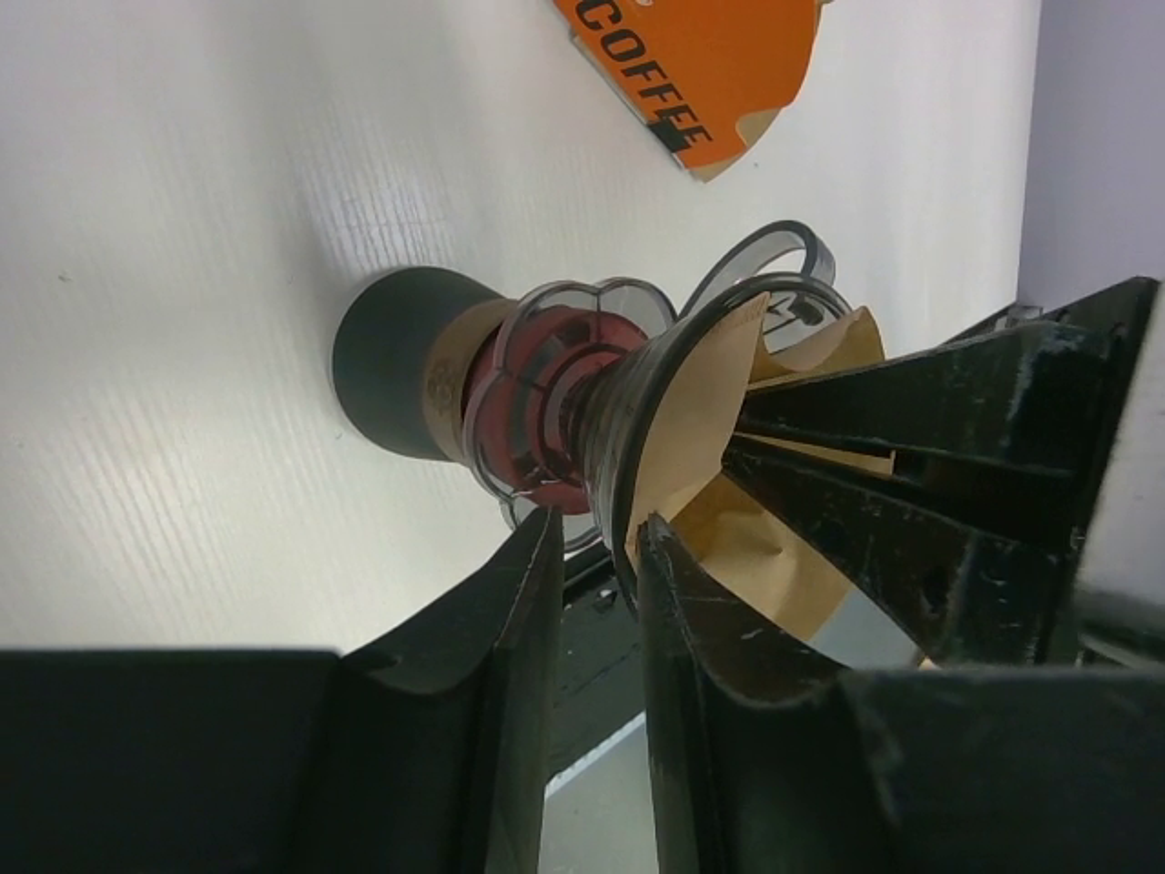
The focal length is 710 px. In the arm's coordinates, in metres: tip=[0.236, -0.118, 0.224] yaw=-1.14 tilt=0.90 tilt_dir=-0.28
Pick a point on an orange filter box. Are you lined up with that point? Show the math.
Orange filter box: at (705, 68)
Going straight down, the gripper lands at: (295, 398)
Gap right in the image ≈ 0.184 m
Gap up in the image ≈ 0.147 m
Image right, in the arm's axes = (cos(yaw), sin(yaw)) = (cos(-1.14), sin(-1.14)) = (0.418, -0.909)
Image up, in the arm's axes = (-sin(yaw), cos(yaw)) = (0.909, 0.418)
Move = gap right × image right + gap up × image up = 0.184 × (0.418, -0.909) + 0.147 × (0.909, 0.418) = (0.211, -0.106) m
Goal = tip + move = (0.236, -0.118) + (0.211, -0.106) = (0.447, -0.224) m
Distance to move = √(0.211² + (-0.106)²) = 0.236 m
Lined up (within 0.02 m)? 0.236 ≥ 0.02, so no
